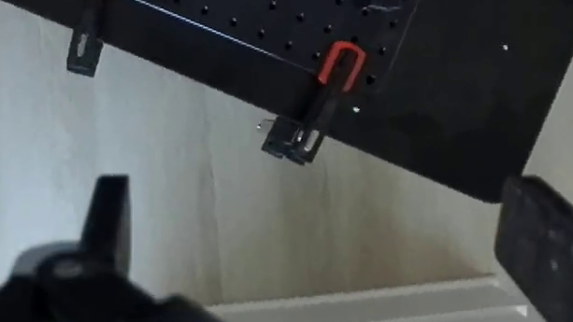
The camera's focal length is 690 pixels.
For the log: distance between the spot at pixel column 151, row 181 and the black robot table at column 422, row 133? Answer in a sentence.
I'd say 0.81 metres.
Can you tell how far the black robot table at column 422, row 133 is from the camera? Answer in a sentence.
It's about 0.63 metres away.
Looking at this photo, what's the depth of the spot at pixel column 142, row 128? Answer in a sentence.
Its depth is about 1.32 metres.
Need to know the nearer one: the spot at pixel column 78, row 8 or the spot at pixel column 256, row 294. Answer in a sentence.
The spot at pixel column 78, row 8 is closer to the camera.
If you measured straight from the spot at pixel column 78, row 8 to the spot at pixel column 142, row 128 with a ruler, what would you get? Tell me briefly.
Approximately 0.78 metres.
